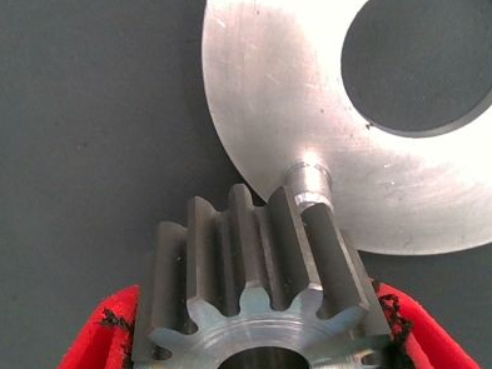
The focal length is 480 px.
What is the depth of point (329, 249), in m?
0.082
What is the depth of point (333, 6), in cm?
14.2
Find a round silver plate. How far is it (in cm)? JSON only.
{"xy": [461, 187], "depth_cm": 15.7}
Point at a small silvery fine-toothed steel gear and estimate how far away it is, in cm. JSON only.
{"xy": [263, 325], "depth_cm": 7.3}
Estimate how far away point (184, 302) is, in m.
0.078
